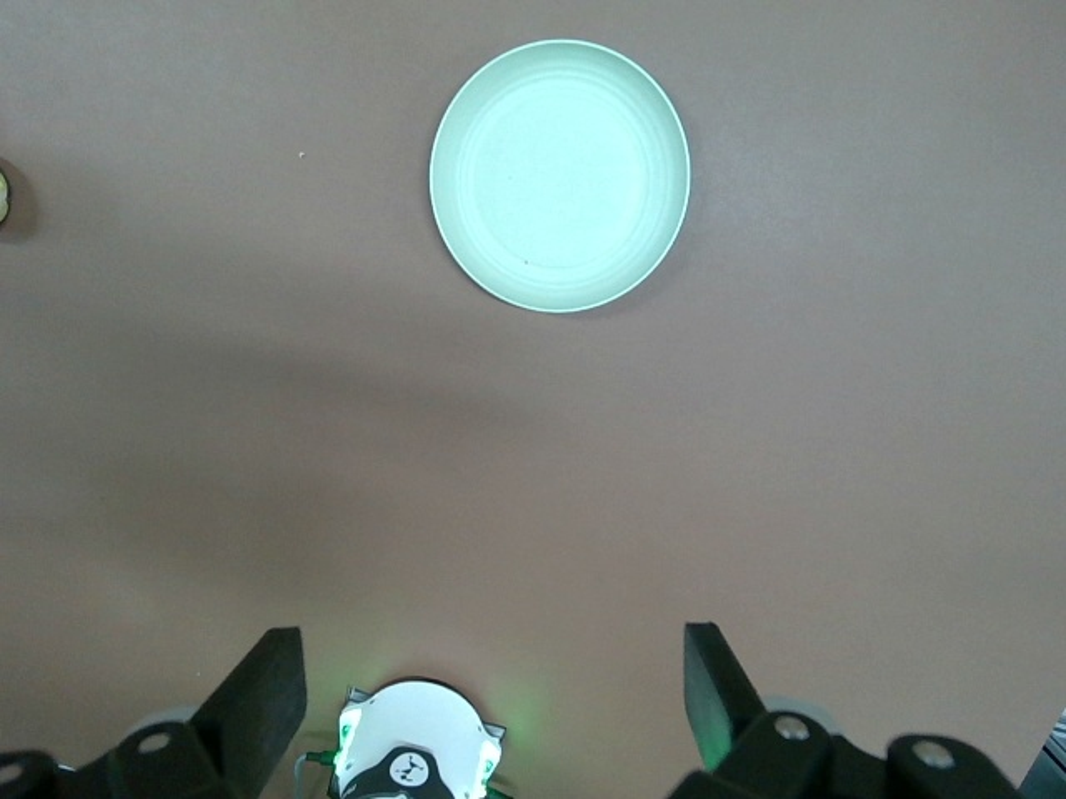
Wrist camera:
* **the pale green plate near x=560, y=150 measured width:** 22.6 cm
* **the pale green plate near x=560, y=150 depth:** 56.7 cm
